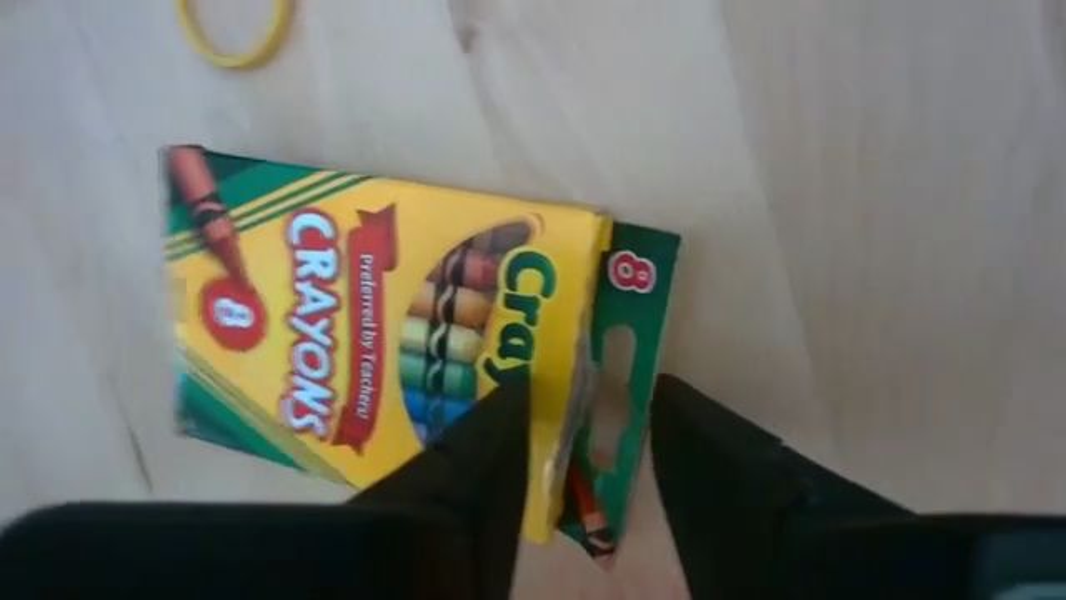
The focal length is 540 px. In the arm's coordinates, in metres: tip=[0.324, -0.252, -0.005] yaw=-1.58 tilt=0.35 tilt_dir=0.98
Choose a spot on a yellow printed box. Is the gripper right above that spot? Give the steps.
Yellow printed box: pixel (375, 292)
Spot straight below the gripper: (587, 399)
Gap right in the picture ~ -0.037 m
Gap up in the picture ~ 0.023 m
Picture right, in the arm's axes = (cos(yaw), sin(yaw)) = (cos(-1.58), sin(-1.58)) = (-0.009, -1.000)
Picture up, in the arm's axes = (-sin(yaw), cos(yaw)) = (1.000, -0.009)
Move = gap right * picture right + gap up * picture up = -0.037 * (-0.009, -1.000) + 0.023 * (1.000, -0.009) = (0.023, 0.037) m
New position = tip + move = (0.324, -0.252) + (0.023, 0.037) = (0.347, -0.215) m
Distance to move = sqrt(0.023**2 + 0.037**2) = 0.044 m
Lined up (within 0.02 m)? 0.044 >= 0.02, so no
